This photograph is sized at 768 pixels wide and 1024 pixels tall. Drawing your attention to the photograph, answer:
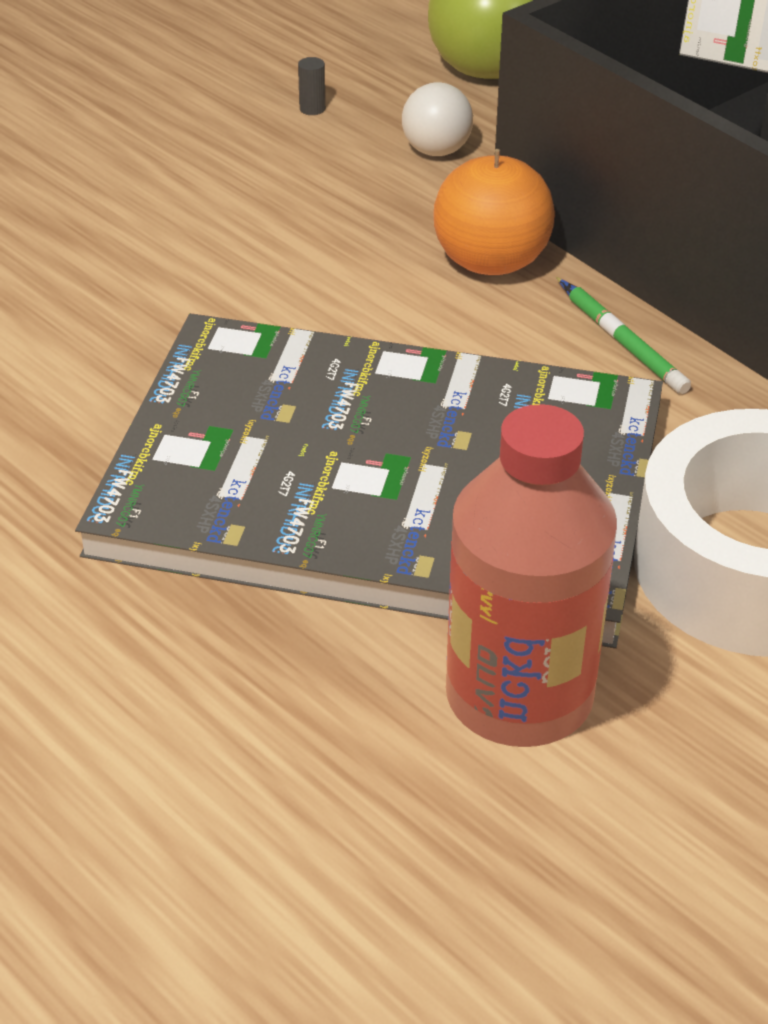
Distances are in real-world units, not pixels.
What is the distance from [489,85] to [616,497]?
41.0 centimetres

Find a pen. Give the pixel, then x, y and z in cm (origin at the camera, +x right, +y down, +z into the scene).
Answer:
[627,338], at (12.6, -9.0, 88.0)

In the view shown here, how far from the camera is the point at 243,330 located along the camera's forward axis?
0.87m

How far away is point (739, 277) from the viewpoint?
2.789ft

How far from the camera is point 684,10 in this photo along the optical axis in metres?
0.99

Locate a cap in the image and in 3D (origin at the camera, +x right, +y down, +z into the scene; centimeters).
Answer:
(311, 86), at (-4.5, -26.2, 104.4)

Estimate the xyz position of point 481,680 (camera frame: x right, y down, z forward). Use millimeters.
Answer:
(39, 67, 674)

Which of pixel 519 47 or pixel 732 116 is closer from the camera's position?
pixel 519 47

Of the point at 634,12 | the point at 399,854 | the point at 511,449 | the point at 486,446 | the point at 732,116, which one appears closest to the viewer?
the point at 511,449

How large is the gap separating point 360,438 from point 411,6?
476 mm

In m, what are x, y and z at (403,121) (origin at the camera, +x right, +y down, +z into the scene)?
(0.012, -0.232, 1.007)

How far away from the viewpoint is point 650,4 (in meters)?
0.96

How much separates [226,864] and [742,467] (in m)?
0.30

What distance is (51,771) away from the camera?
2.240 feet

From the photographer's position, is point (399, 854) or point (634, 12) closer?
point (399, 854)

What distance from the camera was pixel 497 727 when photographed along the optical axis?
687 millimetres

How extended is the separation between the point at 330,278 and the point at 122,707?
1.040 ft

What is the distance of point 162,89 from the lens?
1081 millimetres

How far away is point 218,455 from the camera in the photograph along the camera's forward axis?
797 millimetres
